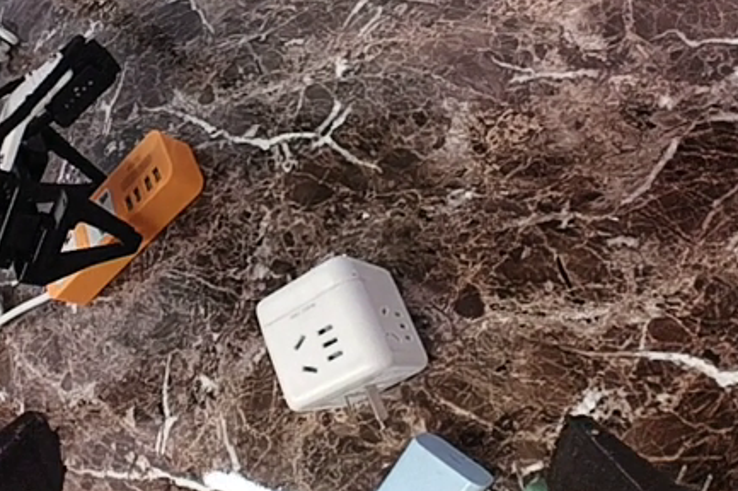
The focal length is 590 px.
If you widened the canvas to add room next to the blue block at (x=433, y=486) on the side away from the orange power strip, which edge would you extend, right or left? Answer: Right
In a mirror-image copy of this photo, is the blue block at (x=433, y=486) to the right or left of the orange power strip? Answer: Left
